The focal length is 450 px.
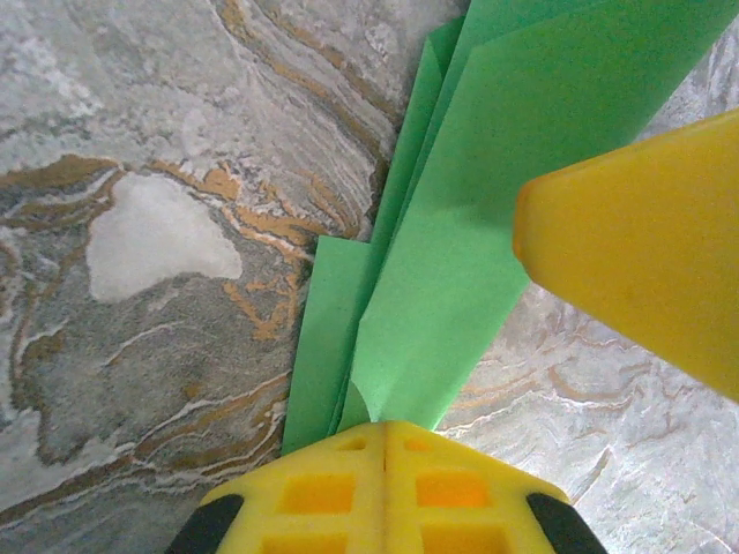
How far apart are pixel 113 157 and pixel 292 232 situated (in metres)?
0.03

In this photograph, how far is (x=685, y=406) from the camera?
18.4cm

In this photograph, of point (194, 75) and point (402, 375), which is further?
point (402, 375)

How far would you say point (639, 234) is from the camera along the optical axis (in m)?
0.06

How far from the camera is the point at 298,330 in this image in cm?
8.2

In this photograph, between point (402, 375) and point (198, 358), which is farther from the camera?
point (402, 375)

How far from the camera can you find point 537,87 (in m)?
0.09

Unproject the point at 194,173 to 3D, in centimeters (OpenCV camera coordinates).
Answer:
(-2.7, -1.6, 6.9)

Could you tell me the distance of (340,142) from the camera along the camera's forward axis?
82 mm

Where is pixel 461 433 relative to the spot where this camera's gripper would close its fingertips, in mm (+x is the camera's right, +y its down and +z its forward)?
(20, 3, 17)

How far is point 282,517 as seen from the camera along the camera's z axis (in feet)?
0.19

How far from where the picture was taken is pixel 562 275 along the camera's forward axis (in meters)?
0.07

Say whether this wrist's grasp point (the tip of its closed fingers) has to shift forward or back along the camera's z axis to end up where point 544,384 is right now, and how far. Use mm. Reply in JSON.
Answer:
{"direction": "forward", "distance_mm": 33}

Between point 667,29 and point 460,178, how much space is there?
2.18 inches

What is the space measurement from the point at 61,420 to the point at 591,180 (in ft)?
0.26

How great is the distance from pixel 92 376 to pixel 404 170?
0.06 meters

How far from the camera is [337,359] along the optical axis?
0.281ft

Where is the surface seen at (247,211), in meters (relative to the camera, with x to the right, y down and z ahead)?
(-0.021, -0.011, 0.074)

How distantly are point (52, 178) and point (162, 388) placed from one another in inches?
1.32

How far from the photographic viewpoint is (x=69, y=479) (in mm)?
64

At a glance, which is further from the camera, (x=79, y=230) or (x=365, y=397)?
(x=365, y=397)

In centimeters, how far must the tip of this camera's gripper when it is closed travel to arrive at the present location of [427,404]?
1.4

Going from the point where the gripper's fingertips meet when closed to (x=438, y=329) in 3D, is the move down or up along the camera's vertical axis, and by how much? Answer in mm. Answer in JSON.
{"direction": "up", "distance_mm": 24}

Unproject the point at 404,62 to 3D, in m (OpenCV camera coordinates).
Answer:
(0.006, -0.041, 0.087)

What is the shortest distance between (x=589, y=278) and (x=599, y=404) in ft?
0.33
